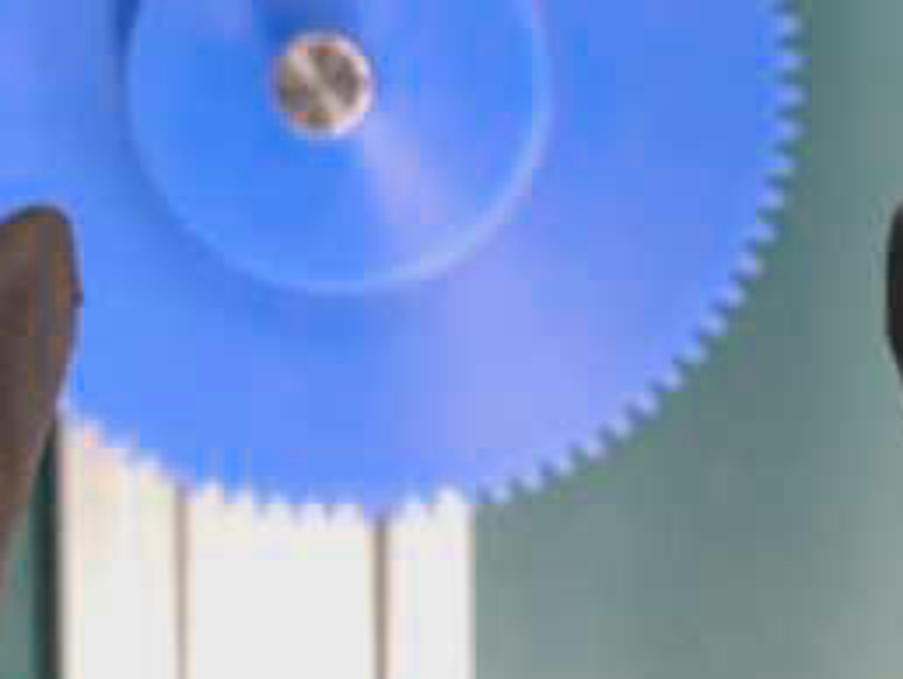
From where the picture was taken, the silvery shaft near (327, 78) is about 11 inches away.
